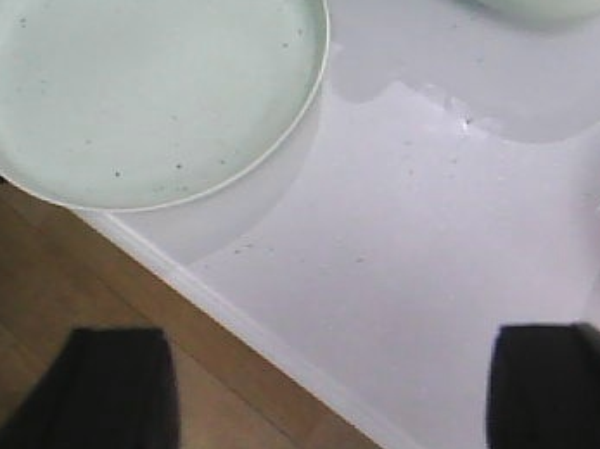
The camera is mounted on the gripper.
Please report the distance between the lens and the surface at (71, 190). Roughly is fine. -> 40 cm
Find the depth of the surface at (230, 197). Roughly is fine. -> 40 cm
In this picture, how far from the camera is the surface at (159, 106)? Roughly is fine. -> 42 cm
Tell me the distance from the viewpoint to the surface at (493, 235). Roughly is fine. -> 38 cm
